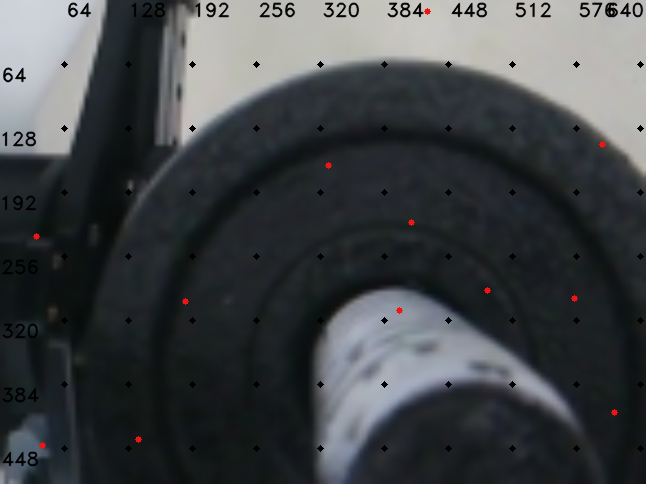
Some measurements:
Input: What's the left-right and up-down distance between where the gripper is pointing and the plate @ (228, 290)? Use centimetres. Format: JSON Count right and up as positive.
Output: {"right_cm": -1.7, "up_cm": 1.6}
